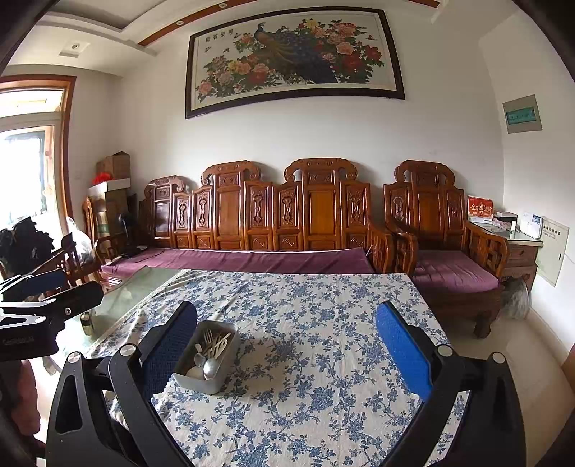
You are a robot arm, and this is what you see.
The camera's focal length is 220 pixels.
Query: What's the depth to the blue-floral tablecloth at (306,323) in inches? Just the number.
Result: 24.5
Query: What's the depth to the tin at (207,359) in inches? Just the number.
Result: 18.4
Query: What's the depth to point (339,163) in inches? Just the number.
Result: 57.4
